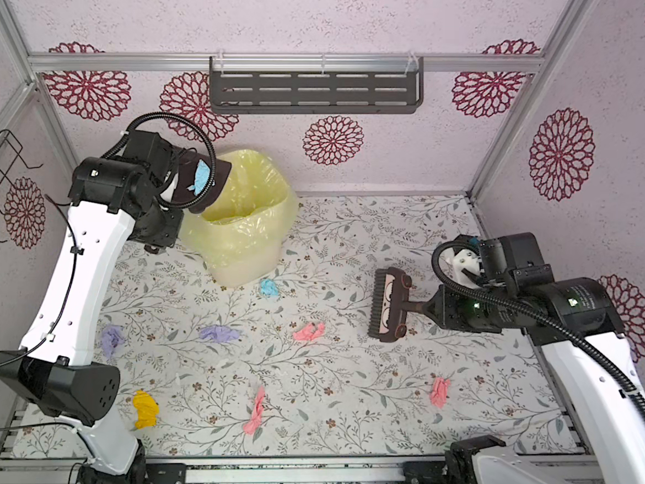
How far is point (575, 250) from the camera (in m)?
0.896
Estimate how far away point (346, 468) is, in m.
0.790
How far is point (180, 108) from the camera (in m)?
1.054
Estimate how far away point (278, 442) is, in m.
0.810
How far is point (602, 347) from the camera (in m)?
0.424
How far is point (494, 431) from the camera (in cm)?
82.7
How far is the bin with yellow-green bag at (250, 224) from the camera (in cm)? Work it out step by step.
Opposite edges: (211, 270), (288, 178)
Physical size ≈ 26.0 cm
Apparent size = √((288 − 211)² + (270 − 178)²) = 120 px
Focal length ≈ 410 px
Depth = focal length × physical size / apparent size = 410 × 26.0 / 120 = 88.8 cm
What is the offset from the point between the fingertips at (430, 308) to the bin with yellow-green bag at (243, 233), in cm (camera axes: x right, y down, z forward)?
-33.0, -13.1, 10.1
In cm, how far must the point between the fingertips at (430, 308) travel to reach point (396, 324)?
10.0
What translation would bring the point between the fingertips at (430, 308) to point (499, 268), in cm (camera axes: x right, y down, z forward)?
1.6, -8.5, -17.9
